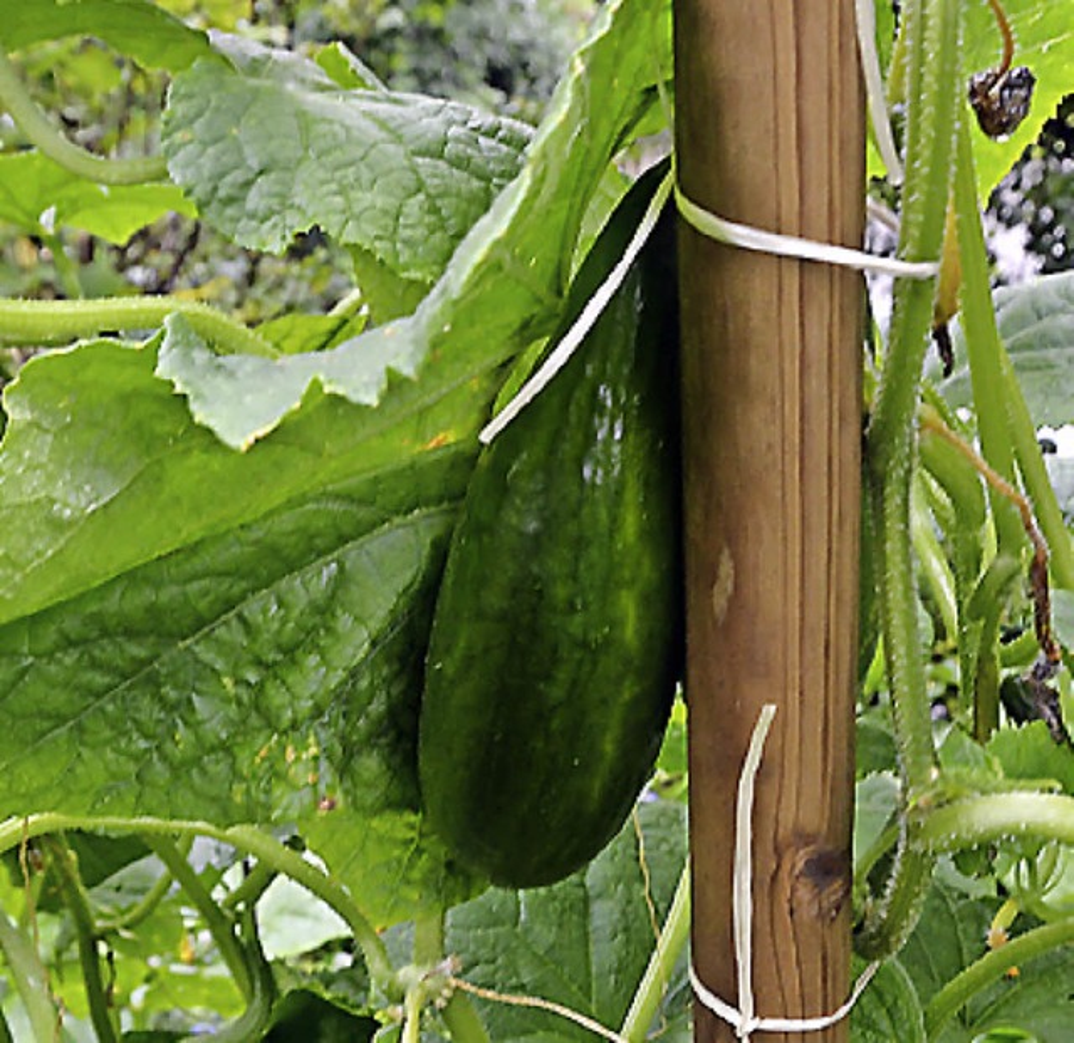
width of the cucumber at x=564, y=592 (m)? Round it.
0.07 meters
How long is it, the cucumber at x=564, y=592 (m)? Round it.
0.21 meters
Estimate depth: the large green leaf at x=333, y=158. I need it in m. Round it.
0.64 meters
How far is the cucumber at x=564, y=592 from where the picture was taken (m)? Round it.
0.61 meters
